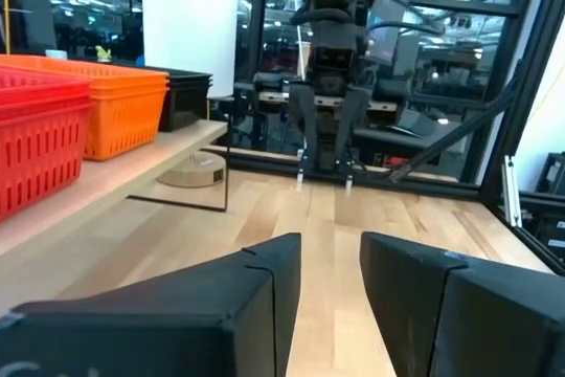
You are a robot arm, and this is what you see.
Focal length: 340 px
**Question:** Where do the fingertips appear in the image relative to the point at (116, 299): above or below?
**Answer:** above

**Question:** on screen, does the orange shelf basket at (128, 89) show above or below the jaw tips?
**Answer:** above

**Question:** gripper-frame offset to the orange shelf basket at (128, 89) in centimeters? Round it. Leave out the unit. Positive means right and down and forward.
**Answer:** (-15, -4, 19)

